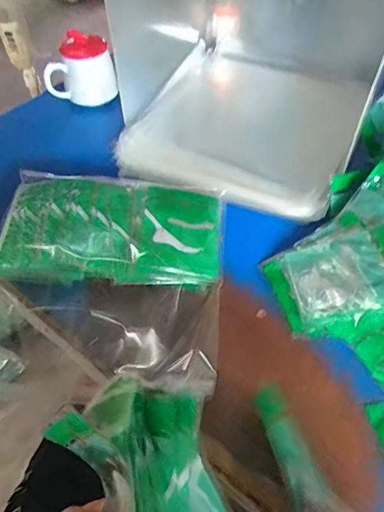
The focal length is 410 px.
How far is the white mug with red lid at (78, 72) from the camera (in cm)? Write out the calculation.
Opposite edges: (80, 31), (80, 106)
Actual size ≈ 12.6 cm
Size in pixels = 106 - 31 = 75 px
Depth = focal length · actual size / size in pixels = 410 · 12.6 / 75 = 68.9 cm
